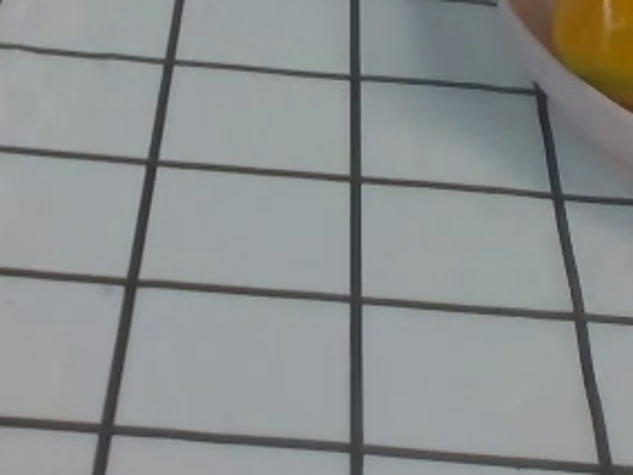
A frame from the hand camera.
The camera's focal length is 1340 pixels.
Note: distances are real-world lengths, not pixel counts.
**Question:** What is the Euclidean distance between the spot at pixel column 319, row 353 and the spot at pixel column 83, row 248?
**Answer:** 6.0 cm

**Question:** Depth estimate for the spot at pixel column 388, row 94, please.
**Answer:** 35.0 cm

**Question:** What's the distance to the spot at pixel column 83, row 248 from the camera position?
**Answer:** 30.0 cm

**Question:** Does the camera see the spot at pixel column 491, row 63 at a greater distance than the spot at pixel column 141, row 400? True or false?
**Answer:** true

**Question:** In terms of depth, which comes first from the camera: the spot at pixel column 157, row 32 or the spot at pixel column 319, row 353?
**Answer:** the spot at pixel column 319, row 353

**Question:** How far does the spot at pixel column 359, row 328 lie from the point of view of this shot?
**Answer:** 28.9 cm

